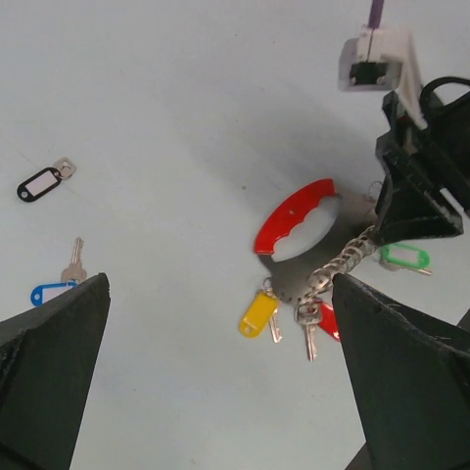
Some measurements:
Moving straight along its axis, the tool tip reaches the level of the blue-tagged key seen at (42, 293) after 4.5 inches.
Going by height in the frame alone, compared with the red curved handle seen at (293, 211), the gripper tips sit lower.
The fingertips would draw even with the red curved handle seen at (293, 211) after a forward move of 7.8 inches.
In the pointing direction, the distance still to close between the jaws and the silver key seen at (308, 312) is 3.8 inches.
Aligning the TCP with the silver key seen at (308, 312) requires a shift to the right.
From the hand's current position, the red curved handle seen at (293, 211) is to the right.
